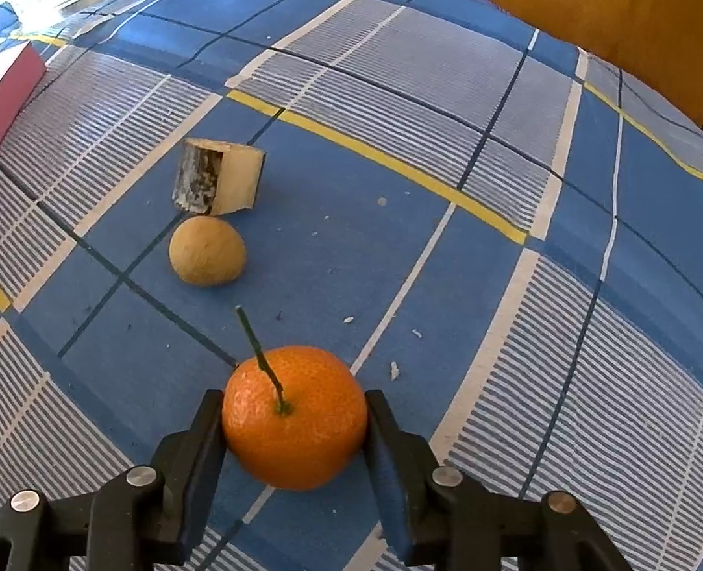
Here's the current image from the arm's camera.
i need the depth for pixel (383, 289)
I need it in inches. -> 5.9 in or so.
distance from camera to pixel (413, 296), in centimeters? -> Approximately 15.0 cm.
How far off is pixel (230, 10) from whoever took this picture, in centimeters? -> The depth is 22.9 cm.
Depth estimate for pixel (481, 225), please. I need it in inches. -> It's roughly 6.5 in from the lens.
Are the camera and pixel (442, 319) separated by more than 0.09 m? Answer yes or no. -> Yes.
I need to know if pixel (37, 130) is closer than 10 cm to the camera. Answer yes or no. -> No.
